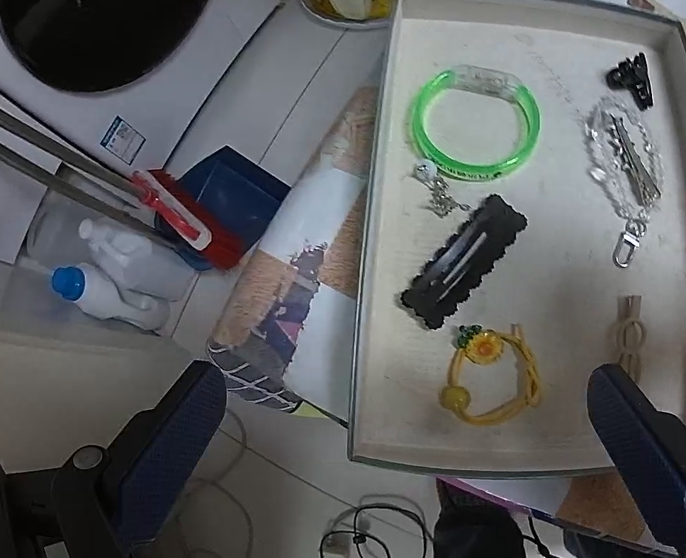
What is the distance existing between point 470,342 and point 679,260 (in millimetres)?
144

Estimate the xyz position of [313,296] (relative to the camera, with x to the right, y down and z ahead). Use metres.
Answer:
(-0.017, 0.011, 0.257)

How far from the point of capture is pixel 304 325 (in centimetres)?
25.7

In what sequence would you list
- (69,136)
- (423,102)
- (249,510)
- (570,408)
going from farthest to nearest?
(249,510) → (69,136) → (423,102) → (570,408)

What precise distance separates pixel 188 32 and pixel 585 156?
2.725 feet

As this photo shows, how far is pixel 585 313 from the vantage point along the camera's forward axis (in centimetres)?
21.7

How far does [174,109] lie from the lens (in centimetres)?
86.7

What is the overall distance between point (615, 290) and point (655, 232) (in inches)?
1.89

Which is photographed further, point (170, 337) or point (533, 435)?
point (170, 337)

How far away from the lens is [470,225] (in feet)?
0.764

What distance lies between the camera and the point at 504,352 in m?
0.223

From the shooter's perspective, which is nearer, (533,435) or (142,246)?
(533,435)

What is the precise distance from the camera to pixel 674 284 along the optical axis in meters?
0.207

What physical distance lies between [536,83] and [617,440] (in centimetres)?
23.9

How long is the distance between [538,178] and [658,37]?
0.527ft

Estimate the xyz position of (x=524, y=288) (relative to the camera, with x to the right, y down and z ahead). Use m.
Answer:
(0.099, 0.007, 0.226)

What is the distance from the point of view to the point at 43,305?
634 mm

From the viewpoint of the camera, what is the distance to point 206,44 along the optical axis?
0.834 metres

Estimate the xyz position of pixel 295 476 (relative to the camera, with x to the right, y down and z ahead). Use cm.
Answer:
(-10.1, 38.2, 78.9)

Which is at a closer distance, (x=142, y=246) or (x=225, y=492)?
(x=142, y=246)

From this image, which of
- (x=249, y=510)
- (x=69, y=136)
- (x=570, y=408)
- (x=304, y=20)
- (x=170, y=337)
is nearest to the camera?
(x=570, y=408)

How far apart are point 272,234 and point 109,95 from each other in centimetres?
65.3

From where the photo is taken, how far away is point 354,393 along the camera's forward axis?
0.679 feet
